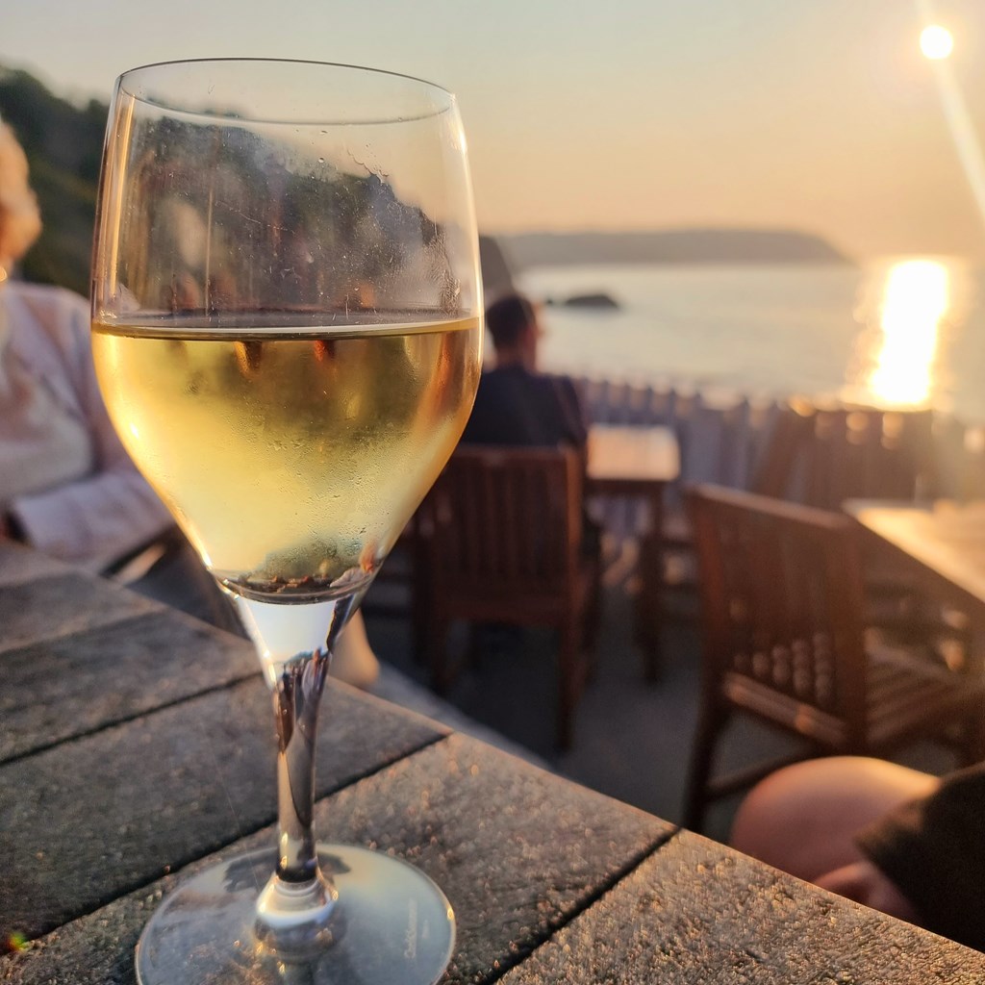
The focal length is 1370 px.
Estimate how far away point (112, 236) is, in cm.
27.6
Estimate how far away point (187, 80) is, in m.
0.275
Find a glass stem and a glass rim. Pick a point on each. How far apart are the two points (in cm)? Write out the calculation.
Glass stem: at (295, 749), depth ≈ 27.9 cm
Glass rim: at (279, 62), depth ≈ 27.6 cm
Difference across the image ≈ 13.9 cm
Depth difference = 27.9 - 27.6 = 0.3 cm
Total distance = sqrt(difference across the image^2 + depth difference^2) = sqrt(13.9^2 + 0.3^2) = 13.9 cm
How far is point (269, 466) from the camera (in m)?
0.273
